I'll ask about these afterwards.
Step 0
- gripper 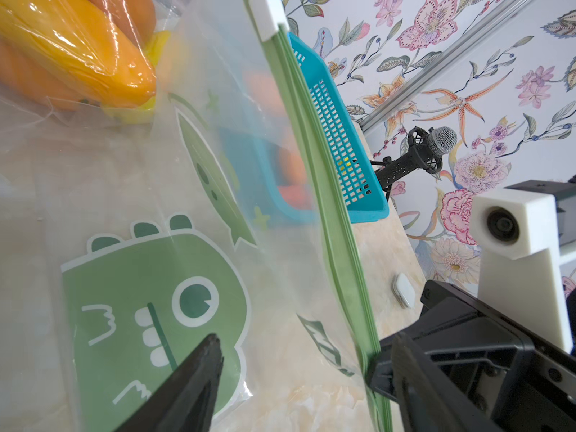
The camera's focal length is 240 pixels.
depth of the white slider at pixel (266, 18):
8.3 centimetres.
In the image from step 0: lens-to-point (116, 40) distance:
18.2 centimetres.
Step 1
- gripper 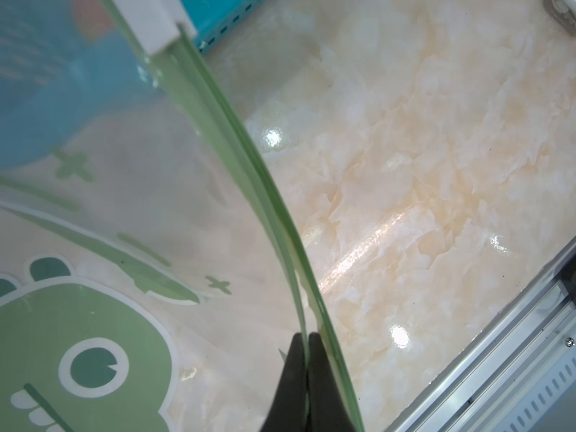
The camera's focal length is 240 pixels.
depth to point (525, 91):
20.6 centimetres.
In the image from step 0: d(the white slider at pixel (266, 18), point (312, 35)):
56.3 centimetres.
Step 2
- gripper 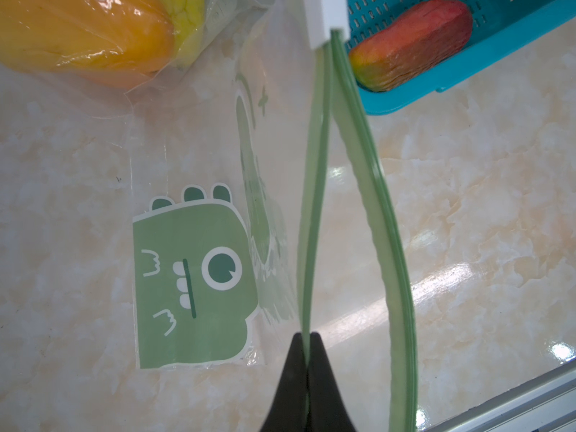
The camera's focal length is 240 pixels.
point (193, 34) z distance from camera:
21.6 centimetres.
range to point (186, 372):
27.5 centimetres.
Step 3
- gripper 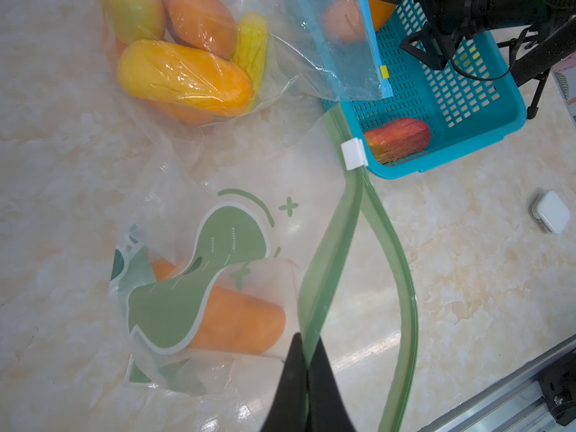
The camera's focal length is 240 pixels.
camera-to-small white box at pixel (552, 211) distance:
38.9 centimetres.
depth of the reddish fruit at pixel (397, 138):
32.1 centimetres.
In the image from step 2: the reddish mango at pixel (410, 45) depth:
20.3 centimetres.
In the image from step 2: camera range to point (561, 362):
24.6 centimetres.
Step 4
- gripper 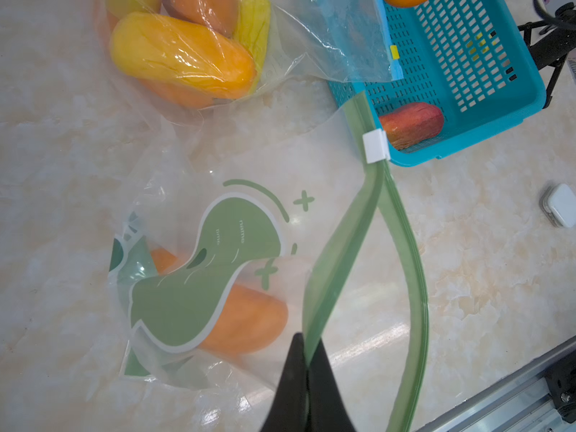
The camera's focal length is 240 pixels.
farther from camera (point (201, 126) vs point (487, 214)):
Point (487, 214).
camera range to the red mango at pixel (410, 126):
30.1 centimetres.
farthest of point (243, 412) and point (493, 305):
Point (493, 305).
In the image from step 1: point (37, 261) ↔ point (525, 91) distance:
41.0 centimetres.
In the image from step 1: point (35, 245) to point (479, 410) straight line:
41.4 centimetres.
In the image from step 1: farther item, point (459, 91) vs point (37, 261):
Point (459, 91).
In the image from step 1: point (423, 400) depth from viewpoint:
23.6 centimetres.
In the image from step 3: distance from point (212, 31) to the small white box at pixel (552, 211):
58.4 centimetres.
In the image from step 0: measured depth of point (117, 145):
26.4 centimetres.
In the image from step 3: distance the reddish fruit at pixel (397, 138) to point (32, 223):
44.4 centimetres.
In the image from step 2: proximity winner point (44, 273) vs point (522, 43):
Point (522, 43).
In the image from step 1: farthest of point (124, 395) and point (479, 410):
Point (479, 410).
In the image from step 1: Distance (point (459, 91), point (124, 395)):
35.2 centimetres.
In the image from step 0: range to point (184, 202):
28.5 centimetres.
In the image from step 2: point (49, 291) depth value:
28.5 centimetres.
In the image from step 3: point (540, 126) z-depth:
44.3 centimetres.
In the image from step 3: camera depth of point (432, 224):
36.7 centimetres.
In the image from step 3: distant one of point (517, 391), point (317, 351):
Point (517, 391).
